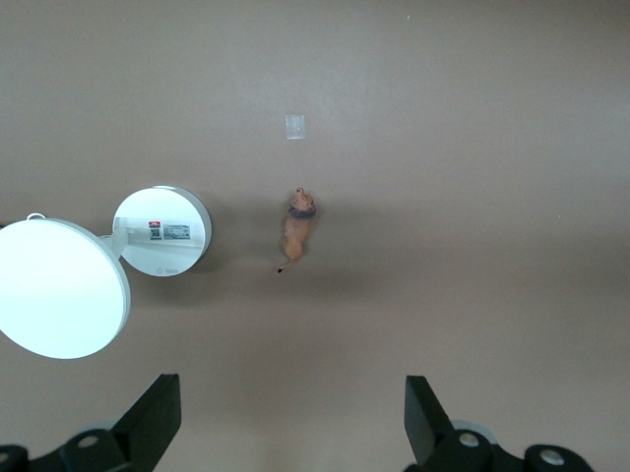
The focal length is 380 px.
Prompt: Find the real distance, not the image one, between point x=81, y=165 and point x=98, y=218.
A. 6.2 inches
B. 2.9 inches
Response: B

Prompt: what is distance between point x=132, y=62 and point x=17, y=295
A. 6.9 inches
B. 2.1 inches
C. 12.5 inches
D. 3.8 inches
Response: C

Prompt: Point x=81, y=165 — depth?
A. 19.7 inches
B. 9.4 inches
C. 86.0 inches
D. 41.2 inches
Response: A

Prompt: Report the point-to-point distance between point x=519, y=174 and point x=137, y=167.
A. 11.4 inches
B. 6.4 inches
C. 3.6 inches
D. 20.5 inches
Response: D

